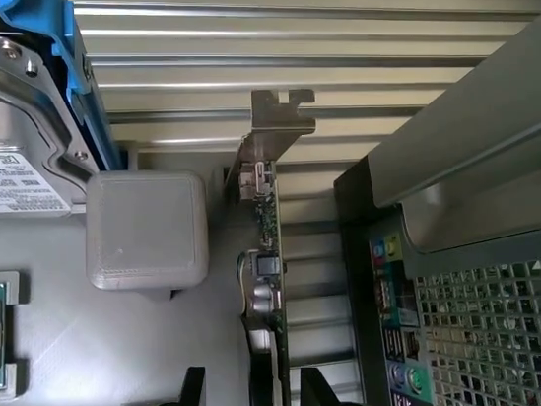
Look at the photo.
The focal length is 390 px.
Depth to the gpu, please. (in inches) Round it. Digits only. 6
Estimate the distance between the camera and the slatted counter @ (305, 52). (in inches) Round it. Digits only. 11
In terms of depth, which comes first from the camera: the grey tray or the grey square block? grey square block
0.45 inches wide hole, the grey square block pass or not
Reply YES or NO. NO
